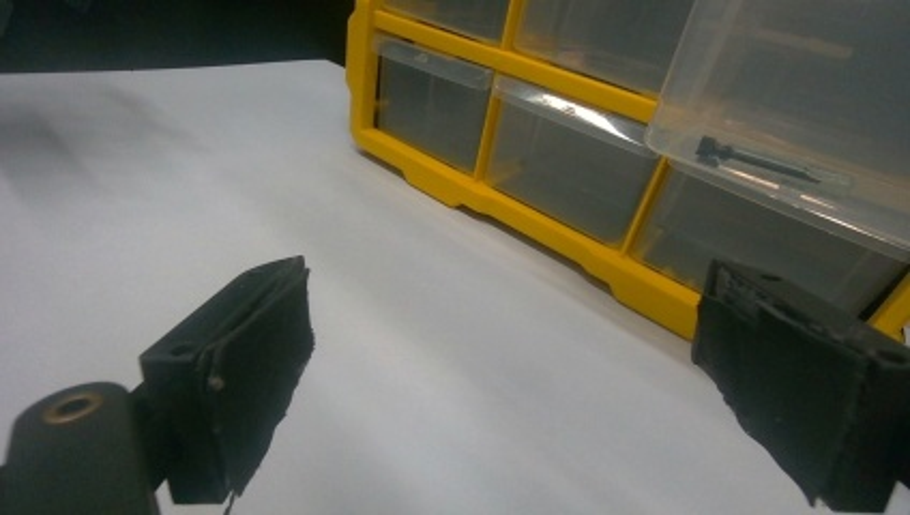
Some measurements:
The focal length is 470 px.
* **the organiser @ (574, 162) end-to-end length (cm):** 10.8
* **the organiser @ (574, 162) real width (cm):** 7.7
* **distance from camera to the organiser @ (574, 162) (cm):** 30.1
